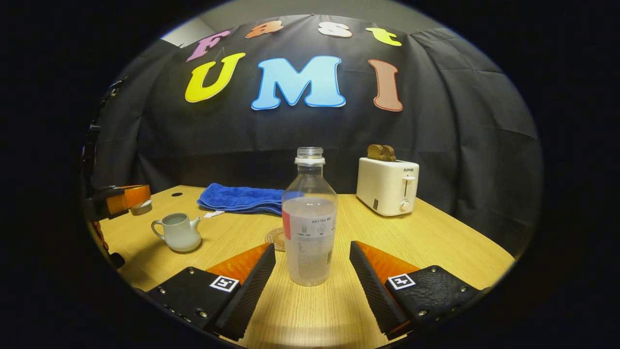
The camera sees the round coaster seen at (276, 238) at a depth of 26.7 centimeters.
Seen from the camera, of the spot at pixel (286, 170) and the white toaster seen at (387, 186) the further one is the spot at pixel (286, 170).
Taking depth into account, the white toaster seen at (387, 186) and the round coaster seen at (276, 238) are 29.0 centimeters apart.
